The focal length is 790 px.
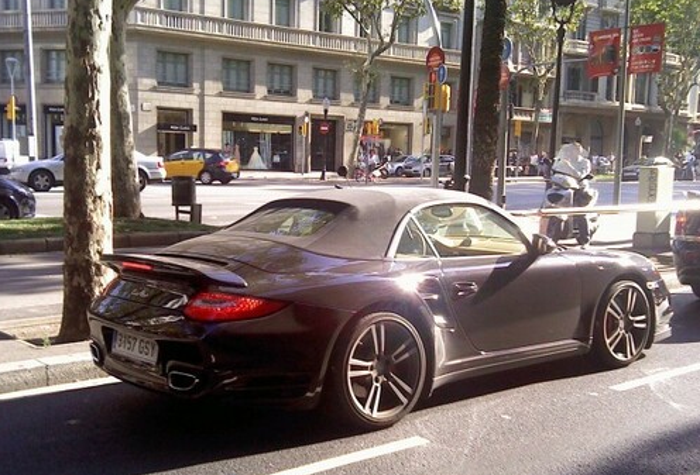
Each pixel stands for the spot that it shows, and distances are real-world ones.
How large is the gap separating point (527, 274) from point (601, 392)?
968mm

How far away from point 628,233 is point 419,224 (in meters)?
11.9

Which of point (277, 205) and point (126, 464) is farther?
point (277, 205)

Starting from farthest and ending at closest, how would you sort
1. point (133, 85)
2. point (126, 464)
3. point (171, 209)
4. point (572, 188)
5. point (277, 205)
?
1. point (133, 85)
2. point (171, 209)
3. point (572, 188)
4. point (277, 205)
5. point (126, 464)

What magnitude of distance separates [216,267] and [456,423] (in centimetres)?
173

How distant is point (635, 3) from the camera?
1754 inches

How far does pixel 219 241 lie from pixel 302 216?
1.87ft

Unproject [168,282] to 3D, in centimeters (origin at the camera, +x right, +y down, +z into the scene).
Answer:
(-101, 25, 441)

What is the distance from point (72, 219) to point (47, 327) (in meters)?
1.09

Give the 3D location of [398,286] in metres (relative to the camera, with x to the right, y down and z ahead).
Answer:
(0.29, 0.29, 4.68)

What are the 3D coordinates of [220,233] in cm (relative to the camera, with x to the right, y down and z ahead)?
(-87, -3, 534)

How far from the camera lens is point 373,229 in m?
4.93

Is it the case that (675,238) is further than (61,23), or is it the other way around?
(61,23)

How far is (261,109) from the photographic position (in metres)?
44.2

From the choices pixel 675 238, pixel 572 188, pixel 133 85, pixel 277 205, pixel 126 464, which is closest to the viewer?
pixel 126 464

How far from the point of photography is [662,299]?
21.3ft

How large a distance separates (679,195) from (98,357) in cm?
2951

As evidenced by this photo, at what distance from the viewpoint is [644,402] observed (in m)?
5.26

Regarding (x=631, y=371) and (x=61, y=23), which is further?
(x=61, y=23)

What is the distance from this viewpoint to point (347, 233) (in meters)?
4.86

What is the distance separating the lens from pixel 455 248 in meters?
5.35

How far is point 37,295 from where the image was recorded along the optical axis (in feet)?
27.6

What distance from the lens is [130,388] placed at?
5395mm
